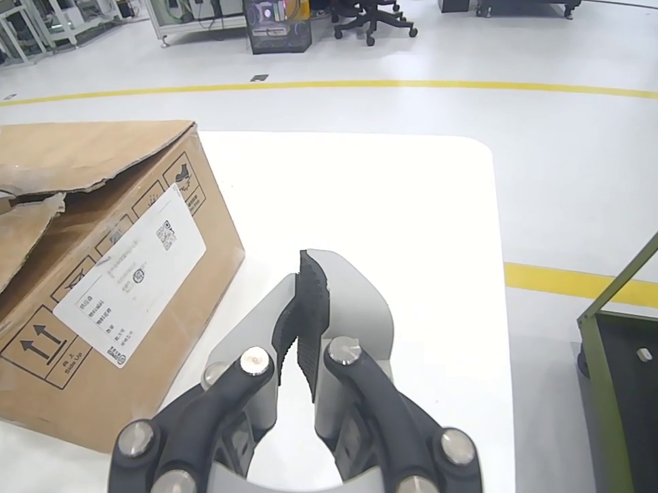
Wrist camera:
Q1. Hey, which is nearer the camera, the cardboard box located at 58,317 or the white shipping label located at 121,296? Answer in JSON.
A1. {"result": "cardboard box"}

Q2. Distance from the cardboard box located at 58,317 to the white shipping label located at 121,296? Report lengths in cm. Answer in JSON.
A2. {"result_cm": 4.4}

